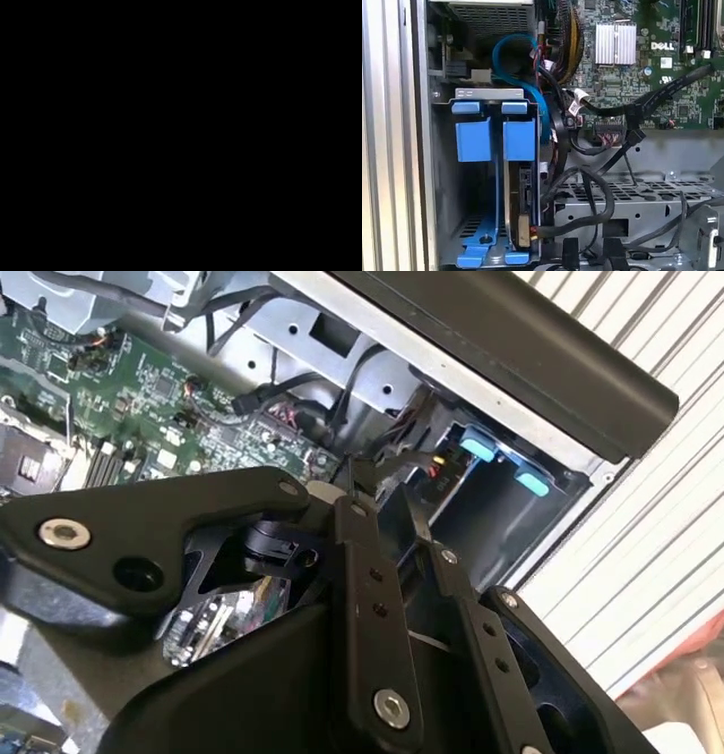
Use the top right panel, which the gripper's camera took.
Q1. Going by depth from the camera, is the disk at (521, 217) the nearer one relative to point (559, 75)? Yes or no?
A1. Yes.

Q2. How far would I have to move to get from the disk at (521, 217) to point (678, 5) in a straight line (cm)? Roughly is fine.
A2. 29 cm.

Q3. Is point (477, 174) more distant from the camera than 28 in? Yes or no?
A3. No.

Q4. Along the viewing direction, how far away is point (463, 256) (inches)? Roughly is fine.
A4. 8 in.

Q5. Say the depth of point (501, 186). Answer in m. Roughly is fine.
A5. 0.25 m.

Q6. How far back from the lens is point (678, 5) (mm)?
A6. 340 mm.

